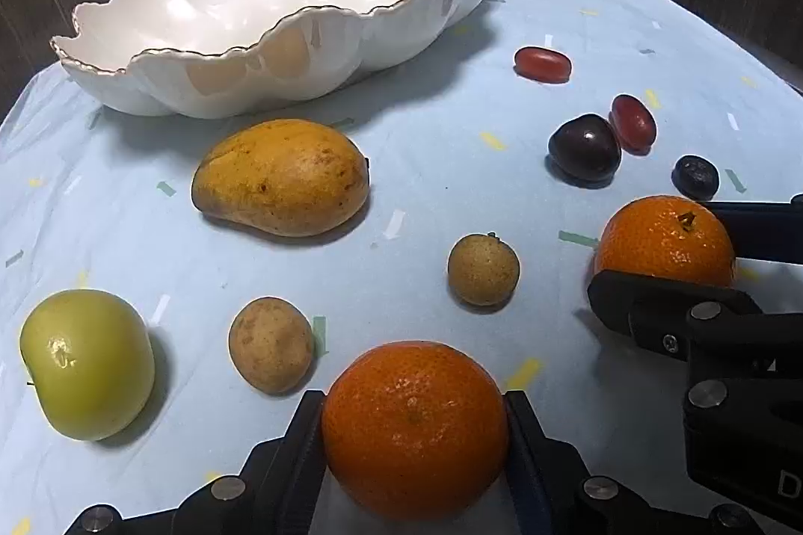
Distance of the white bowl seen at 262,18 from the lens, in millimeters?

279 mm

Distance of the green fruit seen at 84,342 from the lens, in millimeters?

105 mm

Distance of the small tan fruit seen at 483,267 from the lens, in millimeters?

136 mm

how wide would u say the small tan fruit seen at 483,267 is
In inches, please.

0.9 in

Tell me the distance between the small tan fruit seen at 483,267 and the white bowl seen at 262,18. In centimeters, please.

26.9 cm

